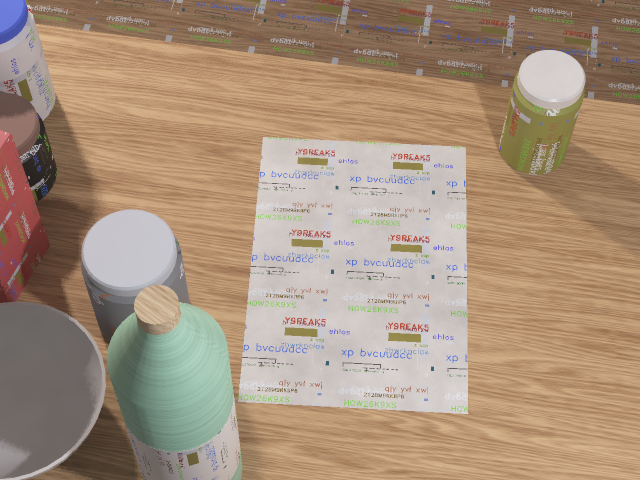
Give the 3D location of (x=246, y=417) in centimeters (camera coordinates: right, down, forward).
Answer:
(-6.7, 16.1, 112.0)

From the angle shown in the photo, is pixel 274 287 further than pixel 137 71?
No

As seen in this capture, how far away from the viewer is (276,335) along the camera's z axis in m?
1.162

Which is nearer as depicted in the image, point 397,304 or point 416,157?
point 397,304

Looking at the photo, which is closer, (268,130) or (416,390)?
(416,390)

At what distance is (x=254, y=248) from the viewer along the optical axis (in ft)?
3.973

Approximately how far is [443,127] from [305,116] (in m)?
0.145

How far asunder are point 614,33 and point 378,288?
50.39 inches

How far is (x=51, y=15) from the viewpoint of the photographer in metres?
2.299

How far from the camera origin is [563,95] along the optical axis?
3.789 feet

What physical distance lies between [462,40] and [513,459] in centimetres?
130.8

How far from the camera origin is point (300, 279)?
1194mm

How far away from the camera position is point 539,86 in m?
1.160

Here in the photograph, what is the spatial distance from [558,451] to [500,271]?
0.189 meters

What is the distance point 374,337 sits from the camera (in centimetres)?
116.2

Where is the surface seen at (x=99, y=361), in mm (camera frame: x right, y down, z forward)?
(-194, 107, 1087)

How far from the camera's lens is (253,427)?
1115mm
